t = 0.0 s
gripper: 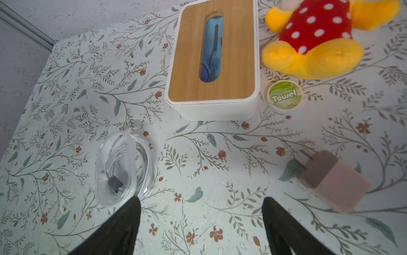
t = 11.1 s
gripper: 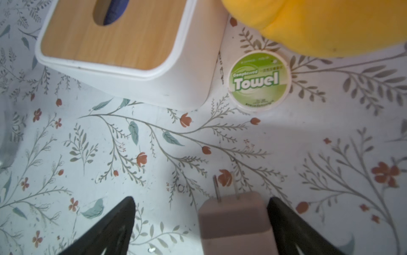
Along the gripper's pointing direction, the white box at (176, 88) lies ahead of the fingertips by 23 mm.
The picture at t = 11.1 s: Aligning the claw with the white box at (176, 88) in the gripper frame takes 16 mm left and 68 mm up.
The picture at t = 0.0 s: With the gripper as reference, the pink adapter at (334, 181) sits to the right.
